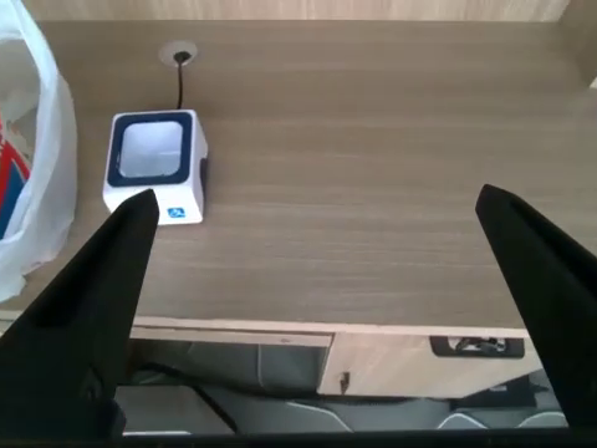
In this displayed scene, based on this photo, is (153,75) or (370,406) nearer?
(153,75)

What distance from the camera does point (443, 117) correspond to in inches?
20.20

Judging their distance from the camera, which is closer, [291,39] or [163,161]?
[163,161]

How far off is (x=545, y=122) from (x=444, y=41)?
0.608 feet

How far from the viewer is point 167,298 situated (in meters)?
0.38

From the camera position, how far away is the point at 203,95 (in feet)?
1.72

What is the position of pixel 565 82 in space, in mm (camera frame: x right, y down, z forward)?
(355, -188, 550)

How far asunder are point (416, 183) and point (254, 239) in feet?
0.62

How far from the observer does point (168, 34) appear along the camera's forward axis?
59.3 centimetres

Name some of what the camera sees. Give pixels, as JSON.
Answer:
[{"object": "white plastic shopping bag", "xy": [36, 187]}]

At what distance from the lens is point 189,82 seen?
53.8 cm

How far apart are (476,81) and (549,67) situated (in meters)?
0.11

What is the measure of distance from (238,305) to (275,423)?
0.68 metres

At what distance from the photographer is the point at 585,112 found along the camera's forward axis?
52.3 centimetres

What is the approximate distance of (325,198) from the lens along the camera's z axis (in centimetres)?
44.3

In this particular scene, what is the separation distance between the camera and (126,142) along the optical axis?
40.3 centimetres

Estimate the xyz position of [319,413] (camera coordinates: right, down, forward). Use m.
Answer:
(0.047, 0.441, 0.947)

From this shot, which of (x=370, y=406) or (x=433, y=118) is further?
(x=370, y=406)
